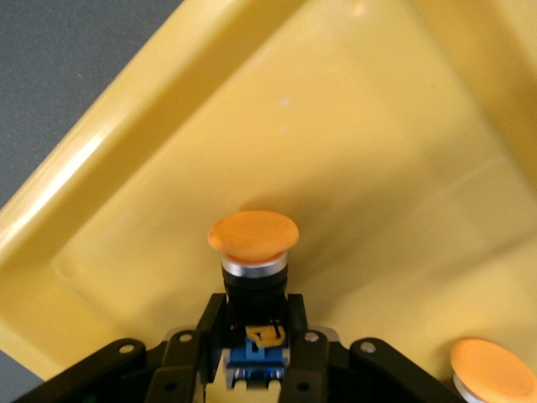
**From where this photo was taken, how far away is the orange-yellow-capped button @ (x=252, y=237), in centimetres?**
13.2 cm

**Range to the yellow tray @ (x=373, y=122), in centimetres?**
14.3 cm

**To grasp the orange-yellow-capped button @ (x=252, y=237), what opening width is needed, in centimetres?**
3.7 cm

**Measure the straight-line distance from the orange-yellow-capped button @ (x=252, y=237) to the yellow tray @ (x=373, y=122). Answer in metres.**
0.073 m

